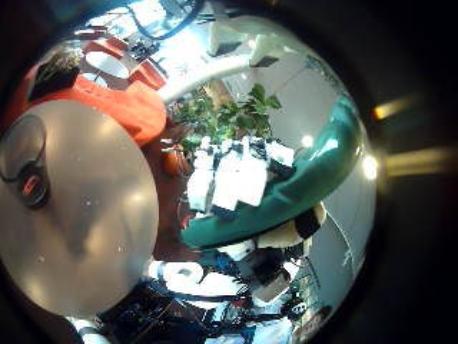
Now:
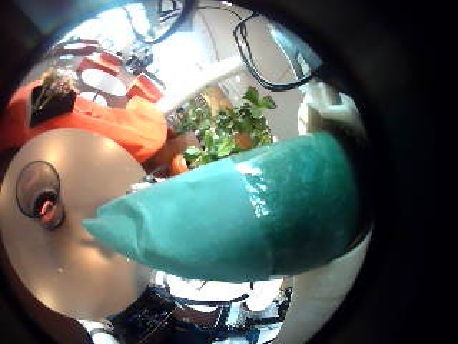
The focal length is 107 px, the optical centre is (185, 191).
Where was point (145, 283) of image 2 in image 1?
[135, 275]
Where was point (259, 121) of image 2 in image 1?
[262, 118]
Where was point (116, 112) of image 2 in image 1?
[116, 94]
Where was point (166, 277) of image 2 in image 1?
[162, 269]
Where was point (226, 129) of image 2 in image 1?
[227, 123]
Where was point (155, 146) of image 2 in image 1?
[153, 132]
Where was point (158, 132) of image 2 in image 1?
[157, 118]
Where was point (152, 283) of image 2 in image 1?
[145, 275]
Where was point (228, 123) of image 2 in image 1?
[229, 118]
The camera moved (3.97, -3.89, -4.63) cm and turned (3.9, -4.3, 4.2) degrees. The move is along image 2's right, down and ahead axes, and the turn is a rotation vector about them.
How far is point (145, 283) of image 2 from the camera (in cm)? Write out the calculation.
Same point in image 1: (135, 275)
Lens distortion: too large to triangulate
Estimated depth ≈ 40.2 cm
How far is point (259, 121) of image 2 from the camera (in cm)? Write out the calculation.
Same point in image 1: (262, 118)
Lens distortion: too large to triangulate
Estimated depth ≈ 109.9 cm
